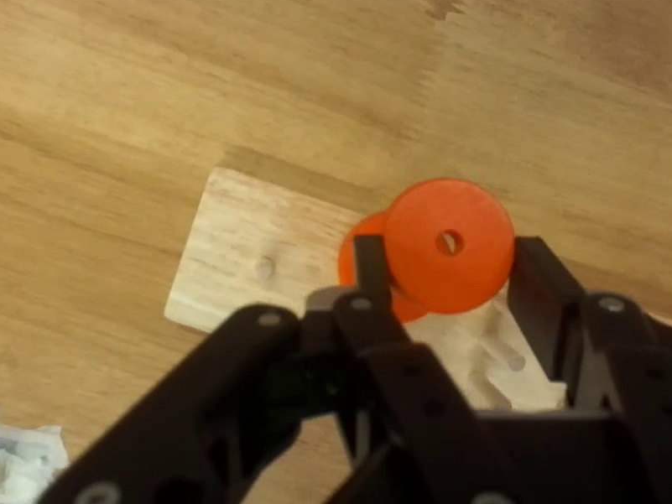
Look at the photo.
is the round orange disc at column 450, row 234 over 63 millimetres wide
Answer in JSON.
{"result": false}
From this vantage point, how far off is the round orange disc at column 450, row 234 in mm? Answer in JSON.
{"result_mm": 166}
